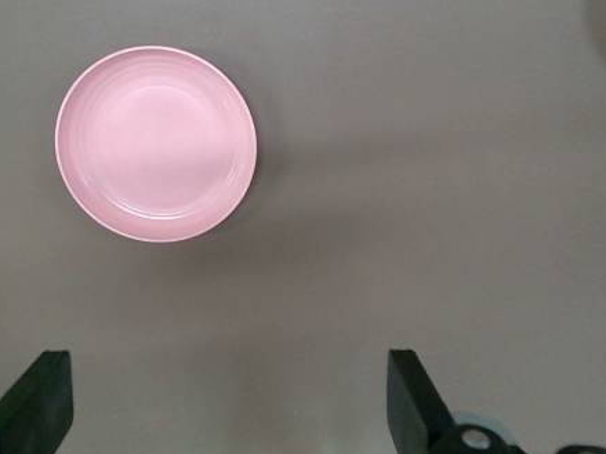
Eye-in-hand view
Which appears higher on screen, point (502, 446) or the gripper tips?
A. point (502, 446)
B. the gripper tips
B. the gripper tips
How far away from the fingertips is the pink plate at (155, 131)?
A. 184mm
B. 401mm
B. 401mm
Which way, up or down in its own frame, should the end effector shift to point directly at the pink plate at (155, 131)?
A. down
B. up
B. up
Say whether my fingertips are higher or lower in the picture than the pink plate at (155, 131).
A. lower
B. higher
A. lower
